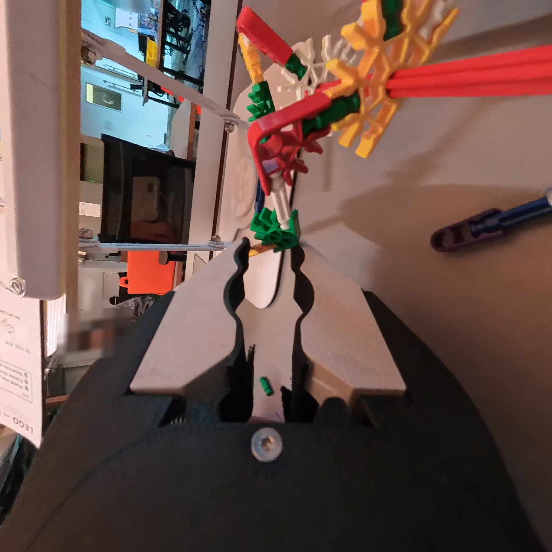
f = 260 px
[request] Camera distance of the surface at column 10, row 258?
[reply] Approx. 157 mm
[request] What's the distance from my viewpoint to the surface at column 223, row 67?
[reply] Approx. 366 mm
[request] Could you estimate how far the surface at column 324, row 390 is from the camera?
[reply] Approx. 70 mm
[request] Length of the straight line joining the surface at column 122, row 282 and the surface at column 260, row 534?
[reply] Approx. 1951 mm
